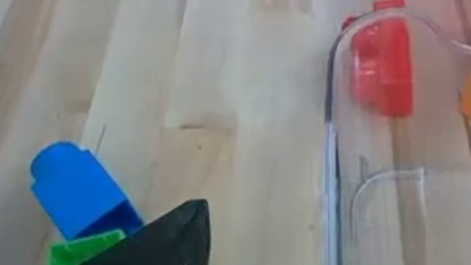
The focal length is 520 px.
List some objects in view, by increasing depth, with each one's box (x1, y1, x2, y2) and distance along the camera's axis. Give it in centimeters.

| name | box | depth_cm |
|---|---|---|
| blue toy block | [30, 142, 143, 240] | 24.0 |
| red toy block | [351, 0, 413, 117] | 28.9 |

